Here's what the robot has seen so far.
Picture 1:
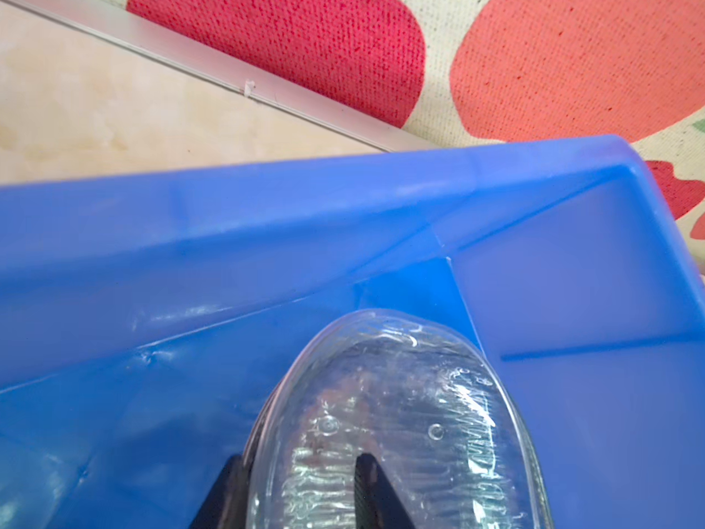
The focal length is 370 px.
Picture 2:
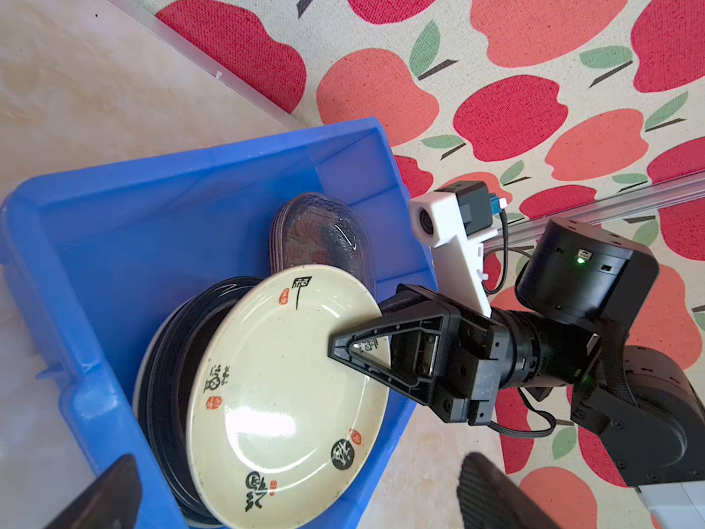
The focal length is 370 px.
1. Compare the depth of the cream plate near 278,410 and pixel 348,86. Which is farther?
pixel 348,86
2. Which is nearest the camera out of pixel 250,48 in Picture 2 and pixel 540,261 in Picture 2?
pixel 540,261 in Picture 2
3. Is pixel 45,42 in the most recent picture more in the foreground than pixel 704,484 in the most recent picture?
Yes.
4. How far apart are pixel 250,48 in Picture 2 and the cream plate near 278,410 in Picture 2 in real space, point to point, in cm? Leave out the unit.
34.8
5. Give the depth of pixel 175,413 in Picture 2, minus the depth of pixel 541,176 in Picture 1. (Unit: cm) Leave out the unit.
8.7
